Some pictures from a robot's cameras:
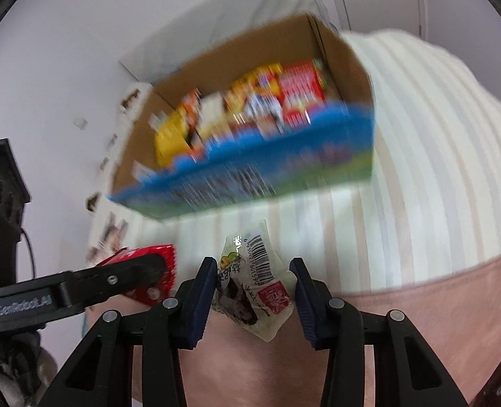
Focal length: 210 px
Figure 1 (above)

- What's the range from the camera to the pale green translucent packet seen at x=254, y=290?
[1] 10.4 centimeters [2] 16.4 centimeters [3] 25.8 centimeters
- 1
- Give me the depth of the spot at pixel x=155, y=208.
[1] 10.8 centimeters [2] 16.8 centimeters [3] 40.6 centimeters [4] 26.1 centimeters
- 4
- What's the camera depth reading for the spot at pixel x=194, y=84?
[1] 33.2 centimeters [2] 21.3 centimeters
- 1
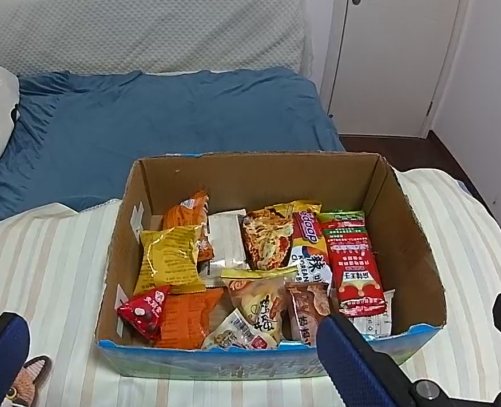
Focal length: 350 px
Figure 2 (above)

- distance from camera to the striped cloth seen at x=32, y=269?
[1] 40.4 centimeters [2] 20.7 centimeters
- 1
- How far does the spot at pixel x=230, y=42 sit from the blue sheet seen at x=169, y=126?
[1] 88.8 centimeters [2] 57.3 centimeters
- 2
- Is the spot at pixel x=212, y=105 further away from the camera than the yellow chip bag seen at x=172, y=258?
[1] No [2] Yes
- 2
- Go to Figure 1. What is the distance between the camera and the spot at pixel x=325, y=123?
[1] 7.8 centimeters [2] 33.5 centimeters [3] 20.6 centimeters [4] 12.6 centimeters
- 4
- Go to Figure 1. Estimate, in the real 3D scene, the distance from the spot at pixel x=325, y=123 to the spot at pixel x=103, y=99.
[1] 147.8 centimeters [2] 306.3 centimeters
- 1
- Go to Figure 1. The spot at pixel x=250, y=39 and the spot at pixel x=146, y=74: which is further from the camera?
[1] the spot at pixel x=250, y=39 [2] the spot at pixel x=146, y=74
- 2
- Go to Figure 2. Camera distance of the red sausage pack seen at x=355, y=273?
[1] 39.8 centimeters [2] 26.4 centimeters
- 1
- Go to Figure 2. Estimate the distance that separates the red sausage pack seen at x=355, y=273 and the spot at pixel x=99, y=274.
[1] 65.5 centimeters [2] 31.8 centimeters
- 2
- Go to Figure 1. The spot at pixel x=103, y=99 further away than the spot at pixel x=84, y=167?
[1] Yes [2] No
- 1
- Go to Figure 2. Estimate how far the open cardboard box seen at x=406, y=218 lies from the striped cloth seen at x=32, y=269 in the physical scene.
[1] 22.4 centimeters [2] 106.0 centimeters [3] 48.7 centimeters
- 3
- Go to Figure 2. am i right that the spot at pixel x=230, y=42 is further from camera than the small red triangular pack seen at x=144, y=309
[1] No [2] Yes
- 2
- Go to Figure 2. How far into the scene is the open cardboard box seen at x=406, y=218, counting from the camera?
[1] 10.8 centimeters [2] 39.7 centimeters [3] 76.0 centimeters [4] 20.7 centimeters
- 2
